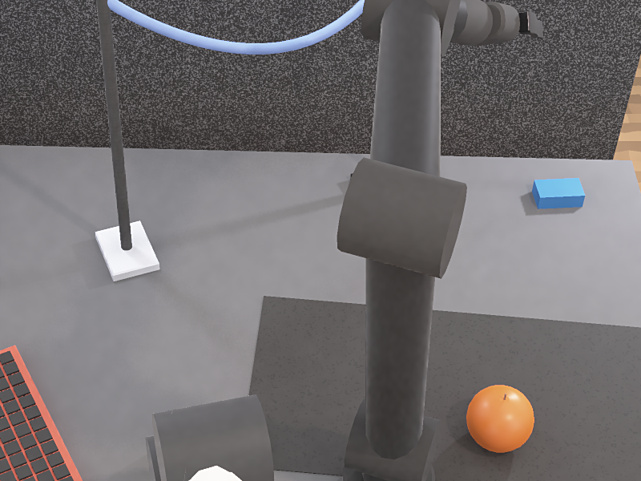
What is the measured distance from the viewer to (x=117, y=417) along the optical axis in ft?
5.018

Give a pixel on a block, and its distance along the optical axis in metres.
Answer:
(558, 193), 1.812 metres

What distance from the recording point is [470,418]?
1488 millimetres

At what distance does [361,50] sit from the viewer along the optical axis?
189.8 centimetres

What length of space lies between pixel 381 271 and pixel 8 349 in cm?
68.3

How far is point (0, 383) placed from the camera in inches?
60.54

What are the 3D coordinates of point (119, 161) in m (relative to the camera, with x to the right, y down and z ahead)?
(-0.252, -0.099, 1.598)

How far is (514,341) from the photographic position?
64.51 inches

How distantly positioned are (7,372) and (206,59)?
59.9cm

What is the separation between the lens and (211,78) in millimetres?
1933

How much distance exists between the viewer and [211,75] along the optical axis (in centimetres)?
193.0

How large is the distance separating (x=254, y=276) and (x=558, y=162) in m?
0.510

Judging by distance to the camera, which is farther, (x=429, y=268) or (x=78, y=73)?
(x=78, y=73)

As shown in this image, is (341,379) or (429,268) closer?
(429,268)

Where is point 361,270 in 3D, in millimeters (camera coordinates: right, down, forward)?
(56, 41, 1720)

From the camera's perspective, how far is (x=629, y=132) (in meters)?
3.119

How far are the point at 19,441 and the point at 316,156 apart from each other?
0.639 m
